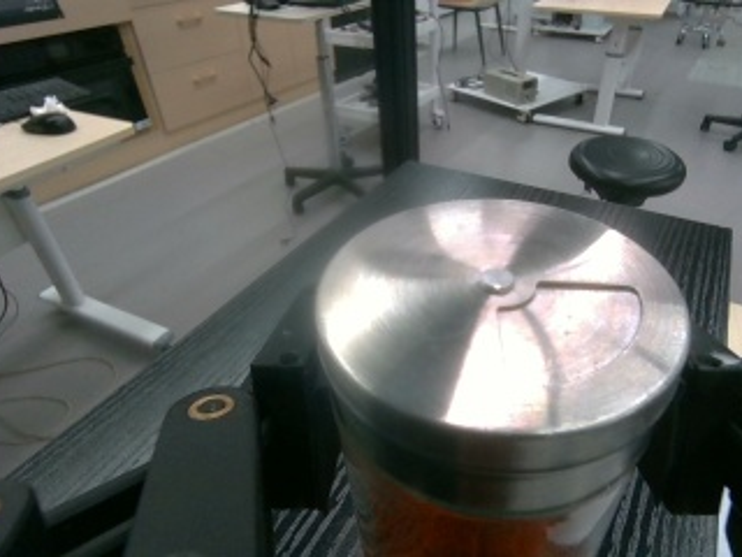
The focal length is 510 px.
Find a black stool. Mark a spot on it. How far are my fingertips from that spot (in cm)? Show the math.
Where the fingertips would meet: pixel (465, 312), depth: about 11.4 cm
Black stool: pixel (624, 168), depth: about 137.6 cm
Ahead = object depth - fingertip depth = 137.6 - 11.4 = 126.2 cm
Right of the fingertips: about 54.5 cm
Down from the fingertips: about -31.1 cm
Total distance = sqrt(ahead^2 + right^2 + down^2) = sqrt(126.2^2 + 54.5^2 + (-31.1)^2) = 140.9 cm
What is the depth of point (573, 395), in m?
0.061
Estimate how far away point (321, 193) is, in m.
2.196
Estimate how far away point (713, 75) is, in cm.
352.0
